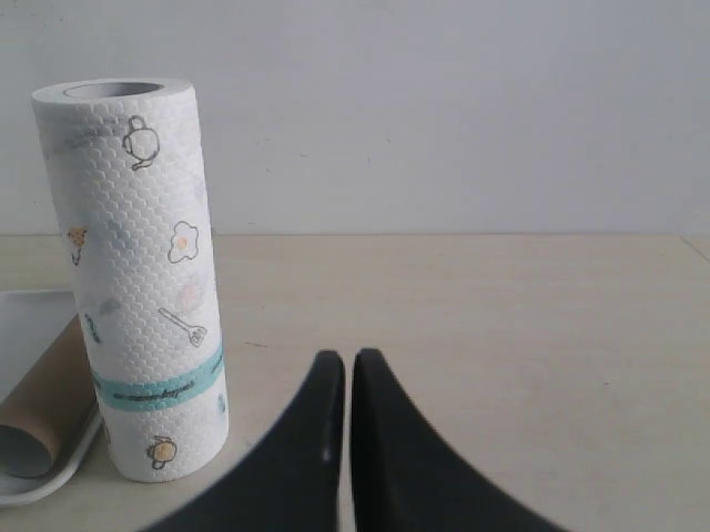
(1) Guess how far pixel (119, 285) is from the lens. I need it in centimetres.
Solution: 30.5 centimetres
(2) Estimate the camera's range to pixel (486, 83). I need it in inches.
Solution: 24.6 inches
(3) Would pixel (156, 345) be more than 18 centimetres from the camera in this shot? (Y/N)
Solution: Y
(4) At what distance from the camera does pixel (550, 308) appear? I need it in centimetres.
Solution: 54.9 centimetres
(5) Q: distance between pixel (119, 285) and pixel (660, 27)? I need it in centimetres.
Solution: 59.7 centimetres
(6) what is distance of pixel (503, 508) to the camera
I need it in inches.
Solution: 2.5 inches
